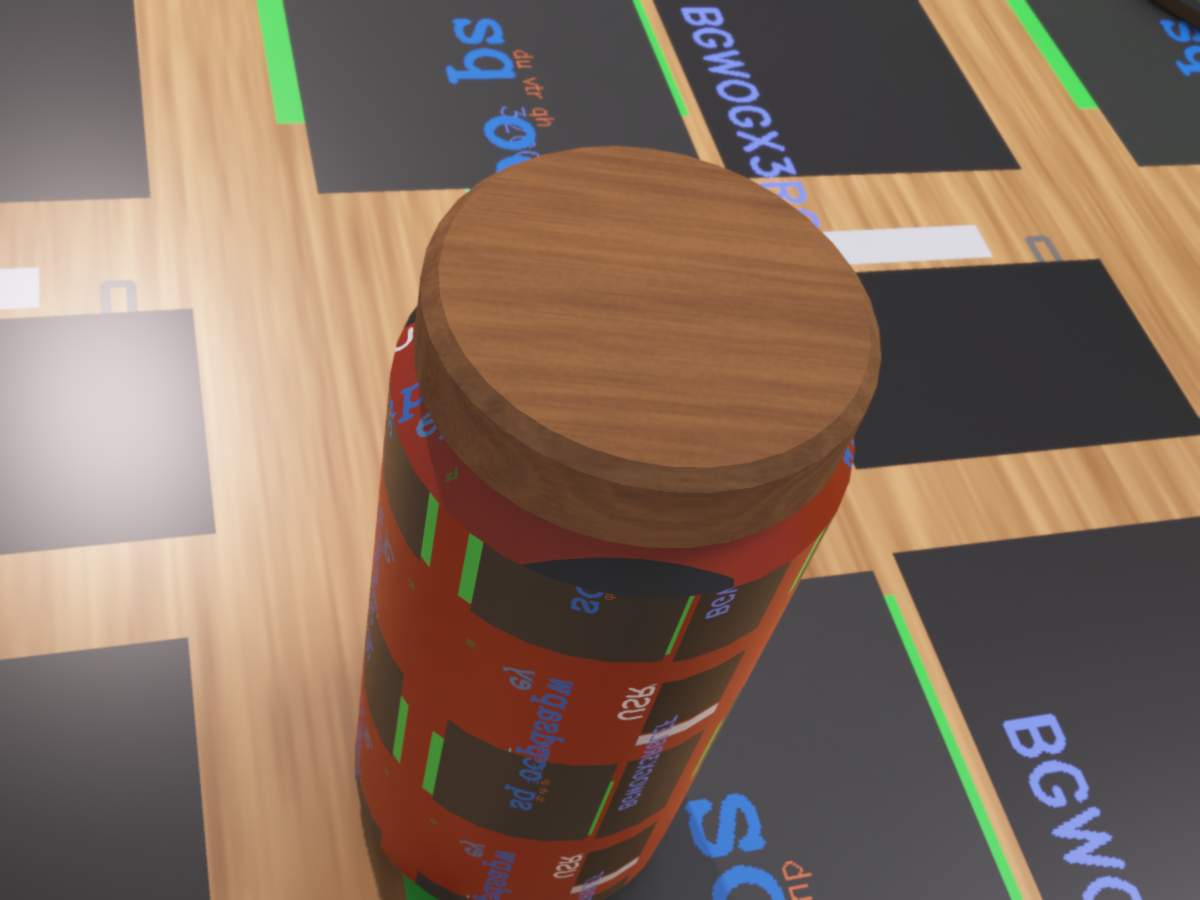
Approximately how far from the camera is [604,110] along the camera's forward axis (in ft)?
1.339

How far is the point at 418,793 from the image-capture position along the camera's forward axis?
8.89 inches

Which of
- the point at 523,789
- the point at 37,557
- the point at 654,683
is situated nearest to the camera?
the point at 654,683

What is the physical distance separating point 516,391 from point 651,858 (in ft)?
0.470

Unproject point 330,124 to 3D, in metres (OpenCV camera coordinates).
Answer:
(-0.074, -0.089, 0.383)

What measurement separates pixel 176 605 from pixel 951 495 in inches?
7.17

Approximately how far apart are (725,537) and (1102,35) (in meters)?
0.388

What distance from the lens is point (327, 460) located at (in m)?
0.314

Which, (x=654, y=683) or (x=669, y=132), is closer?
(x=654, y=683)

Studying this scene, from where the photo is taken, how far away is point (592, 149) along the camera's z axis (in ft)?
0.604

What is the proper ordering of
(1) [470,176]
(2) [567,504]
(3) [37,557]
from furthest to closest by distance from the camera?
(1) [470,176], (3) [37,557], (2) [567,504]

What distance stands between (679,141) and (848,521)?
136mm

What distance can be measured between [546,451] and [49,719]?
15.7cm

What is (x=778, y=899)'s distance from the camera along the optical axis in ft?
0.882

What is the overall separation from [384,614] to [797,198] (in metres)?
0.234

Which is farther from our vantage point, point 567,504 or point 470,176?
point 470,176

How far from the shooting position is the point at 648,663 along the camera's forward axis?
179mm

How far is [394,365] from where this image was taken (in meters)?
0.181

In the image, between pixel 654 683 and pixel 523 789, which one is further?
pixel 523 789

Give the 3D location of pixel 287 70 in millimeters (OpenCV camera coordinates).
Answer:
(-88, -107, 394)

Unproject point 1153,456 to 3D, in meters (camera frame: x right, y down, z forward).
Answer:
(0.143, 0.002, 0.361)

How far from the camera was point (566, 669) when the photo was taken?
180 millimetres

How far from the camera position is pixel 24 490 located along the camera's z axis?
0.967 ft
